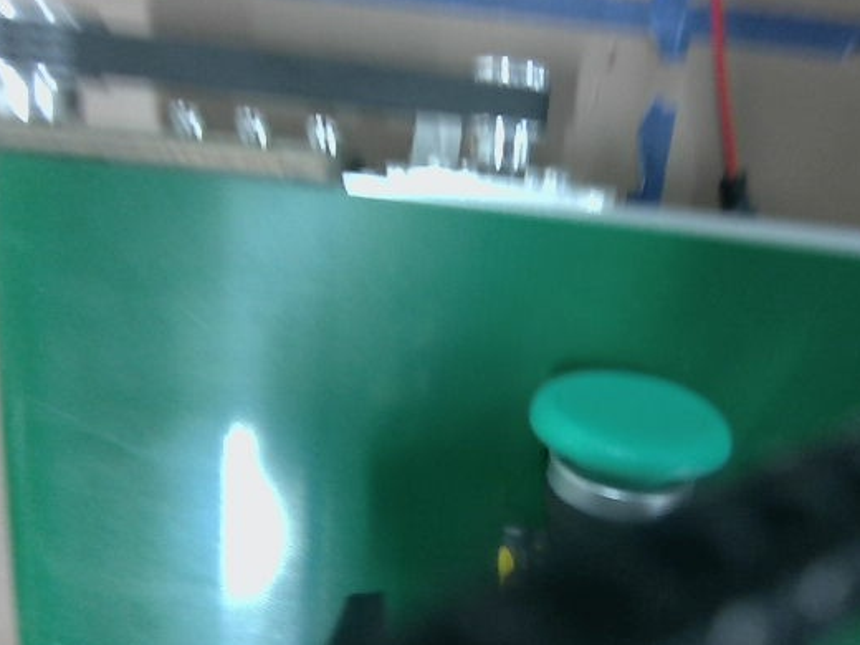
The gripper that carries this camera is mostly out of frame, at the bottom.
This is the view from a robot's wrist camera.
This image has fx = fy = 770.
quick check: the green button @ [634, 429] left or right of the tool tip right
